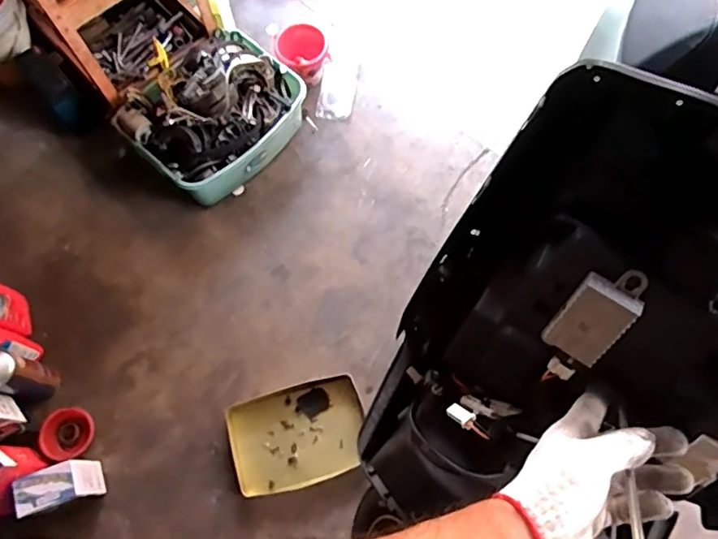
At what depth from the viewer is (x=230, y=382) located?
4.489 feet

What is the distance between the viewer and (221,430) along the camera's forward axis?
134.2 centimetres

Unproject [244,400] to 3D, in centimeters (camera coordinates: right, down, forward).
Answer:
(-28.2, 32.4, 136.2)

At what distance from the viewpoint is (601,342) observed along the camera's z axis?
440 mm

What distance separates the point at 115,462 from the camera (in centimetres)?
136.4

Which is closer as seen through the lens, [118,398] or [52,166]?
[118,398]

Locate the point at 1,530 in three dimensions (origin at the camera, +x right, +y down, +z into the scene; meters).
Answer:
(-0.833, 0.608, 1.284)

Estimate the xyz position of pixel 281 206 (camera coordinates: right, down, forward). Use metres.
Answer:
(-0.228, -0.185, 1.625)

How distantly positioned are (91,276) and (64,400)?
34.3 centimetres

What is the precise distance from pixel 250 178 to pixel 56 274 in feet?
2.04

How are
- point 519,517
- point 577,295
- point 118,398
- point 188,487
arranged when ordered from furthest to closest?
point 118,398, point 188,487, point 577,295, point 519,517

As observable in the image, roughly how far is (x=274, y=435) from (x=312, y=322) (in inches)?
12.11

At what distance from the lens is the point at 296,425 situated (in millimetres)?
1361

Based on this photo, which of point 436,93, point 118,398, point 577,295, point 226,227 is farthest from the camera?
point 436,93

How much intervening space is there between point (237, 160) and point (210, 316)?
449mm

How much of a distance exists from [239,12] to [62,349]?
120.9cm

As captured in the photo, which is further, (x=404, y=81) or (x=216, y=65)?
(x=404, y=81)

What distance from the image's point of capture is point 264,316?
4.681ft

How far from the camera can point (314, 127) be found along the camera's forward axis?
1705 millimetres

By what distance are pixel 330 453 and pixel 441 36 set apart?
1.54 m

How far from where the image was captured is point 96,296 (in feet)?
5.00

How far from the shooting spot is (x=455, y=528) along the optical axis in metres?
0.35

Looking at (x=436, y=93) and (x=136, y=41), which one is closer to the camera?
(x=136, y=41)
